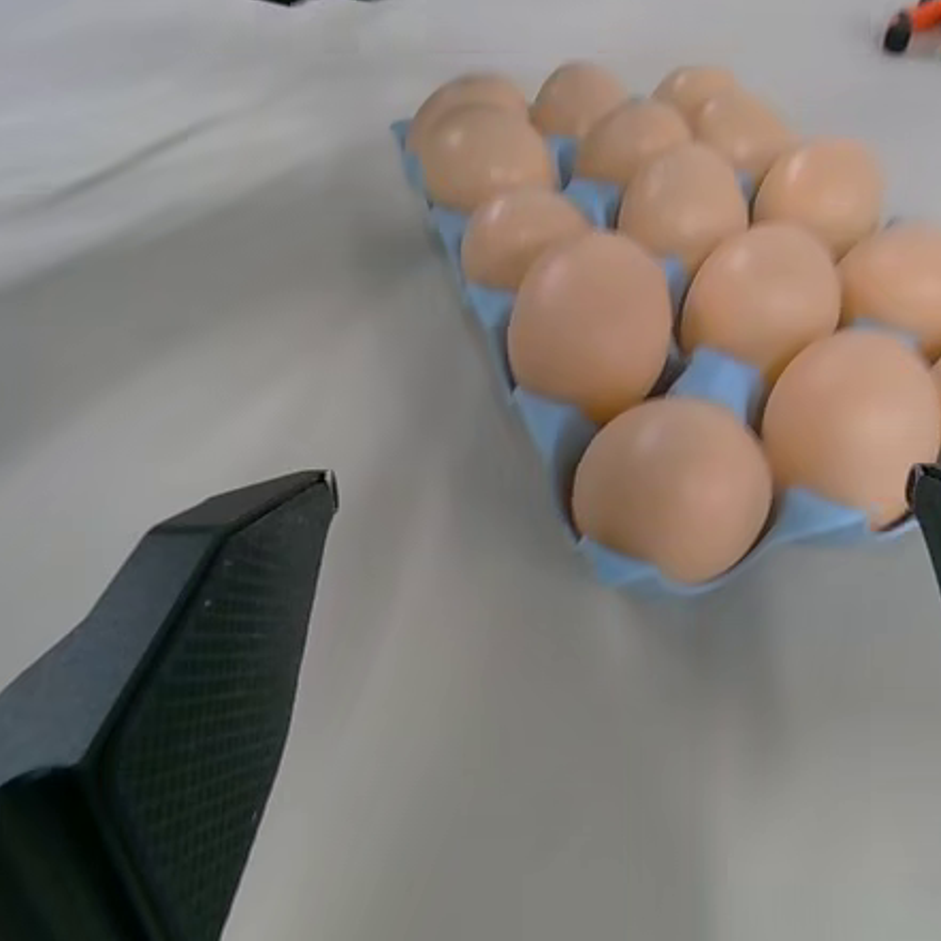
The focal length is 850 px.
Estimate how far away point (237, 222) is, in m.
0.318
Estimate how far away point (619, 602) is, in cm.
19.4
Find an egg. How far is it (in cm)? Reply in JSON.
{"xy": [671, 481], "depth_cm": 17.0}
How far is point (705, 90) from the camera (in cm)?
31.6
